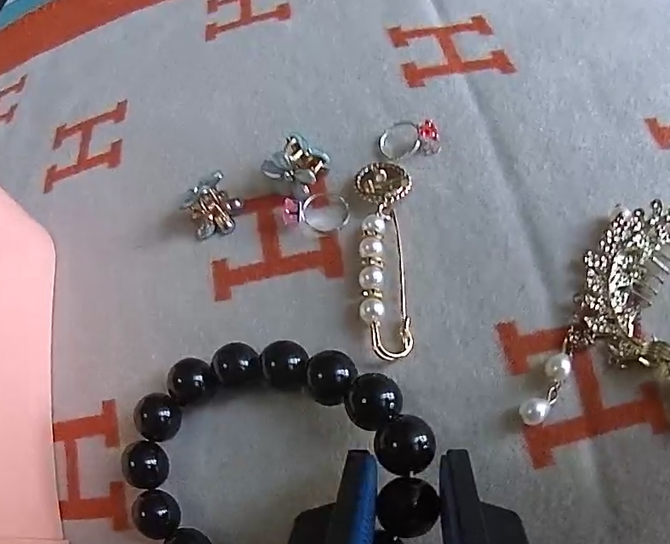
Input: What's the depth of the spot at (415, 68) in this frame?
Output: 20.8 centimeters
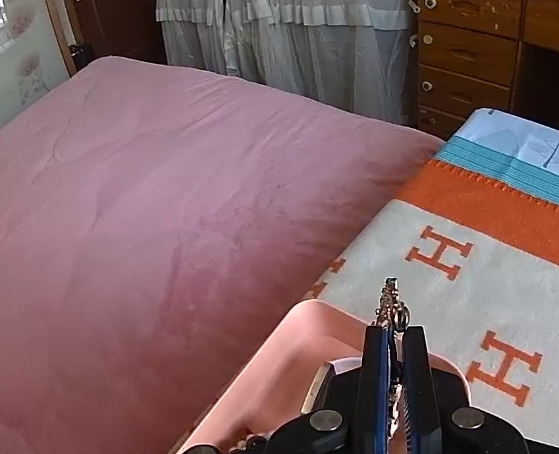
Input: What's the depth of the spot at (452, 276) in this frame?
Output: 29.6 centimeters
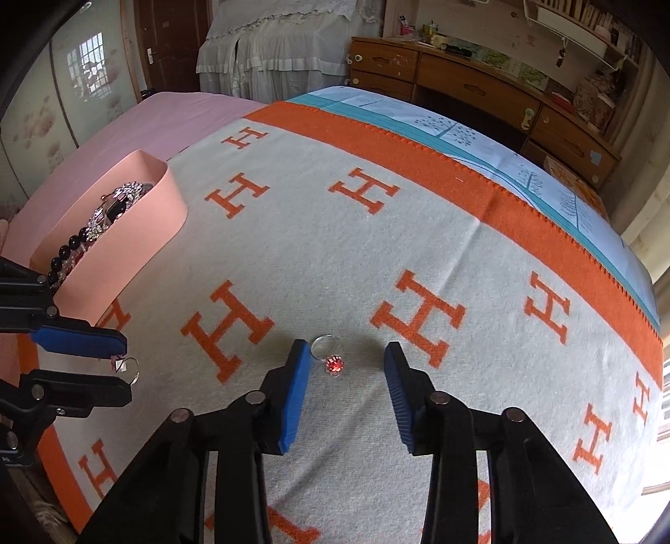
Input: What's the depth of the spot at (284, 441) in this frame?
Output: 6.7 centimeters
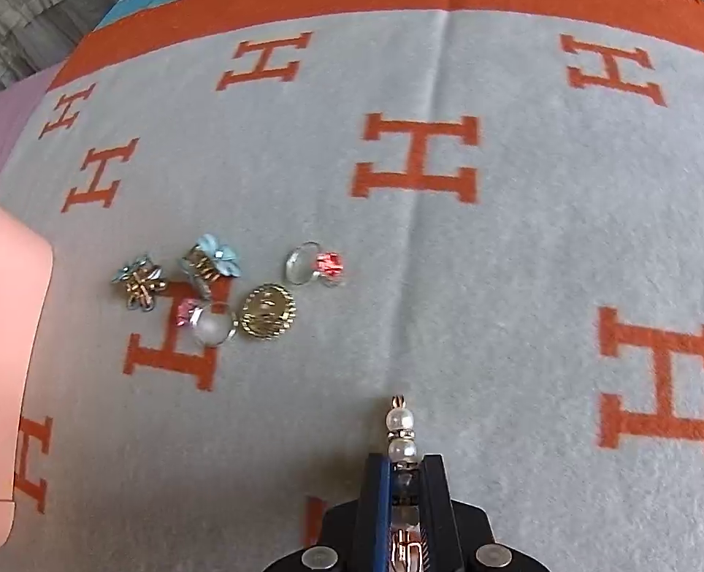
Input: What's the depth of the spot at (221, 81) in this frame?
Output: 21.9 centimeters
